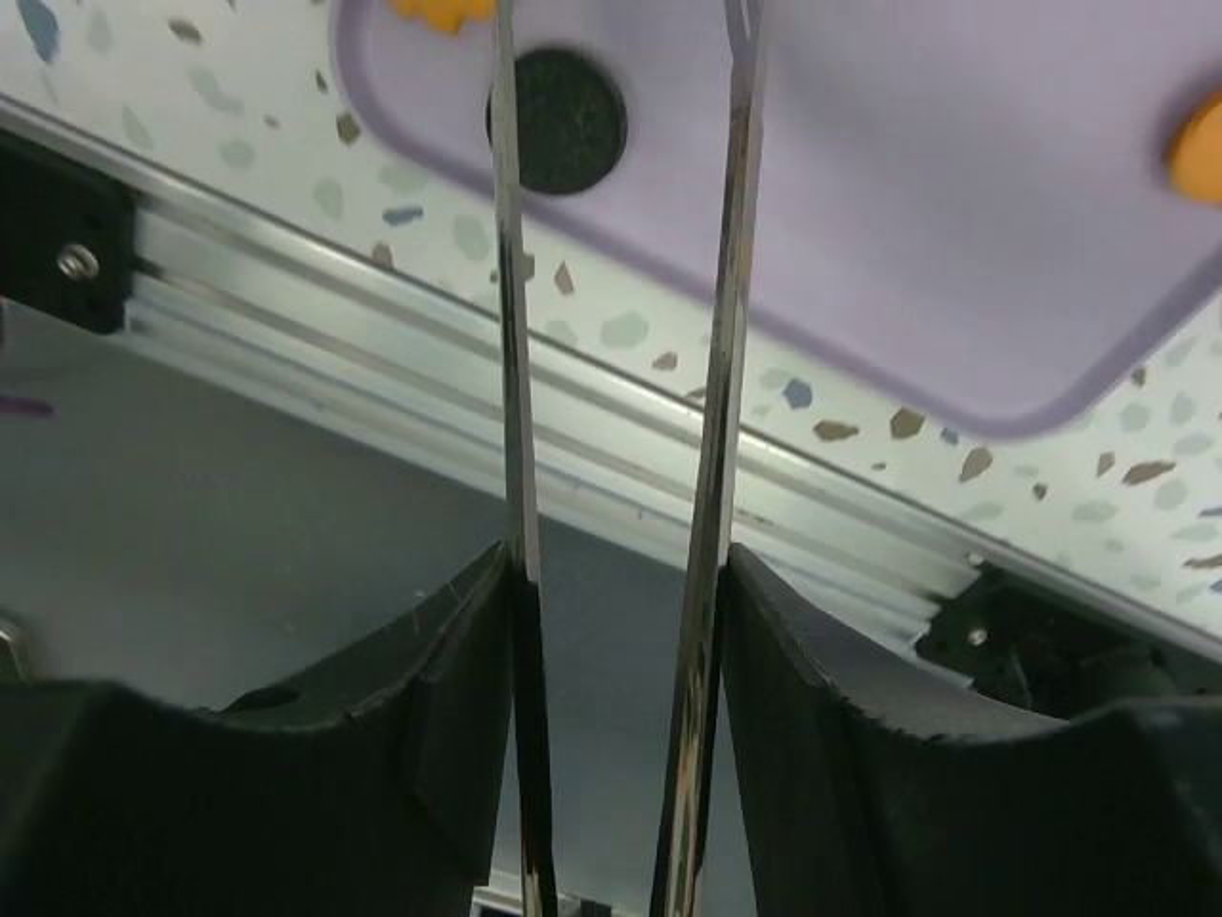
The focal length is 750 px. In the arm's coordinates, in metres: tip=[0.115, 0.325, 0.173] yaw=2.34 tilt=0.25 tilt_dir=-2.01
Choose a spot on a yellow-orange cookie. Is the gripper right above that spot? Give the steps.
Yellow-orange cookie: at (1194, 161)
Where the gripper would land: (663, 254)
Offset right in the picture ≈ 0.164 m
Offset up in the picture ≈ 0.043 m
Picture right, in the arm's axes = (cos(yaw), sin(yaw)) = (cos(2.34), sin(2.34)) = (-0.696, 0.718)
Picture up, in the arm's axes = (-sin(yaw), cos(yaw)) = (-0.718, -0.696)
Move = offset right × picture right + offset up × picture up = 0.164 × (-0.696, 0.718) + 0.043 × (-0.718, -0.696) = (-0.145, 0.088) m
Target = tip + move = (0.115, 0.325) + (-0.145, 0.088) = (-0.030, 0.413) m
Length of the move = √((-0.145)² + 0.088²) = 0.170 m
Lined up (within 0.02 m)? 0.170 ≥ 0.02, so no
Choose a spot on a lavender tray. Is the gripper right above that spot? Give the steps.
Lavender tray: at (978, 243)
Where the gripper would land: (663, 254)
Offset right in the picture ≈ 0.113 m
Offset up in the picture ≈ 0.009 m
Picture right, in the arm's axes = (cos(yaw), sin(yaw)) = (cos(2.34), sin(2.34)) = (-0.696, 0.718)
Picture up, in the arm's axes = (-sin(yaw), cos(yaw)) = (-0.718, -0.696)
Move = offset right × picture right + offset up × picture up = 0.113 × (-0.696, 0.718) + 0.009 × (-0.718, -0.696) = (-0.085, 0.075) m
Target = tip + move = (0.115, 0.325) + (-0.085, 0.075) = (0.030, 0.400) m
Length of the move = √((-0.085)² + 0.075²) = 0.113 m
Lined up (within 0.02 m)? 0.113 ≥ 0.02, so no
